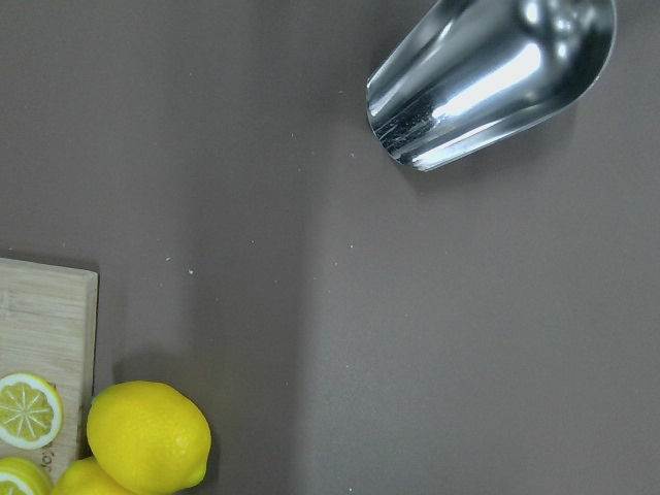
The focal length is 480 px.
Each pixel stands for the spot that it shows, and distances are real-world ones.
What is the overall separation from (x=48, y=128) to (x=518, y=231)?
1.122 feet

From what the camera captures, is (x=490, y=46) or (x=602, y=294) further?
(x=602, y=294)

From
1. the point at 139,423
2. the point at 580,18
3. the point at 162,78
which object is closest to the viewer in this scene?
the point at 580,18

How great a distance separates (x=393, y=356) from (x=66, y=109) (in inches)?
11.63

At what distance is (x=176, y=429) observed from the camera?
312 millimetres

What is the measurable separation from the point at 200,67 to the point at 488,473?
0.35m

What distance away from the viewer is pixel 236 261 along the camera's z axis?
344 mm

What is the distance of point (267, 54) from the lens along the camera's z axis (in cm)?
32.6

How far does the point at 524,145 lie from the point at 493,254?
7.4cm

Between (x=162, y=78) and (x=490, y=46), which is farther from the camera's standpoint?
(x=162, y=78)

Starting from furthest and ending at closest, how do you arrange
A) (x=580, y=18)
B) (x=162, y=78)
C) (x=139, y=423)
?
(x=162, y=78) > (x=139, y=423) > (x=580, y=18)

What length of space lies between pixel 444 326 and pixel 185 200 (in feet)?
0.67

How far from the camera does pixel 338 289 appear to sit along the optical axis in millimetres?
338

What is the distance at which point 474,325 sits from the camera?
1.088 feet

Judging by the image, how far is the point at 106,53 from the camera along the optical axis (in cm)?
33.7

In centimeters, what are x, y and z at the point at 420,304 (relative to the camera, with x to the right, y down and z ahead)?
(6.2, 4.1, 33.4)

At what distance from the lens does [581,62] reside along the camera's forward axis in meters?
0.28

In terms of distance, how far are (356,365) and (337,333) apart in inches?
1.06

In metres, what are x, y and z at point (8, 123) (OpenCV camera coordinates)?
(-0.238, -0.091, 0.351)

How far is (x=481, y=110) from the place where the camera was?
0.970ft

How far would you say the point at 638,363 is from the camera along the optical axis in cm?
32.3

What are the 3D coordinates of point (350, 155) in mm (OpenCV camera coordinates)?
(13, -62, 327)

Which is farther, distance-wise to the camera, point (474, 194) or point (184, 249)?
point (184, 249)
